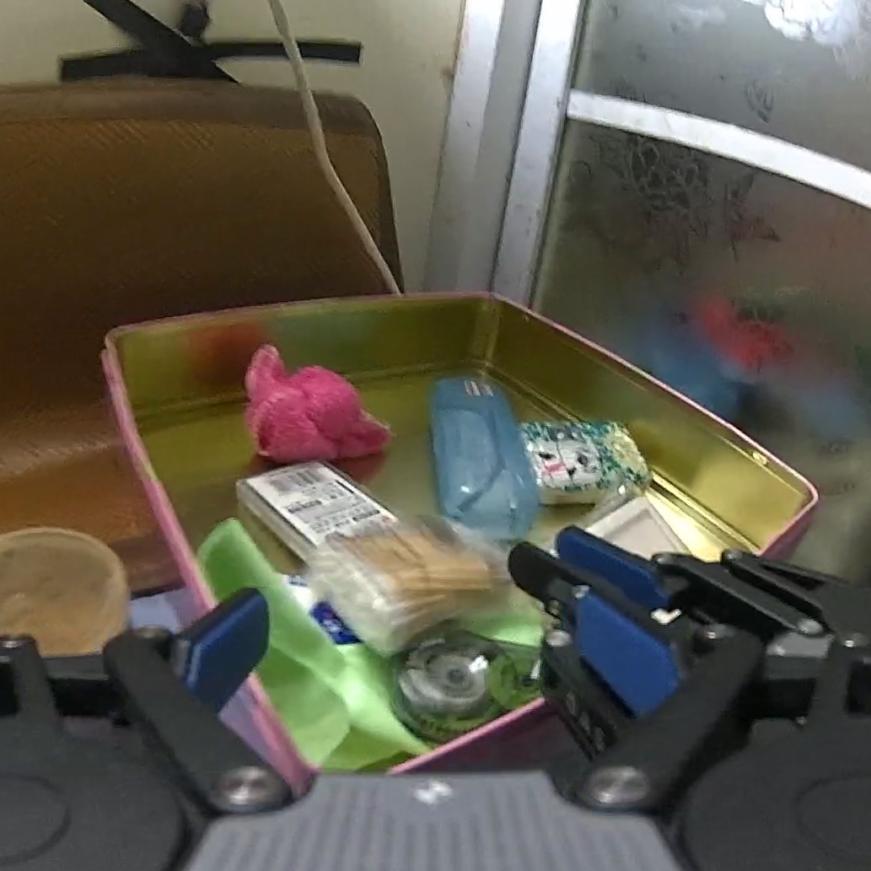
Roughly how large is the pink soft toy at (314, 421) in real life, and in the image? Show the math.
Physical size ~ 8.6 cm
Edges: (247, 393), (381, 449)
Size in the image = sqrt((381 - 247)**2 + (449 - 393)**2) = 145 px
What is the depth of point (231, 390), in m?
0.387
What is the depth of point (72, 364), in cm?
33.7
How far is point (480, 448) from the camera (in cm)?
35.1
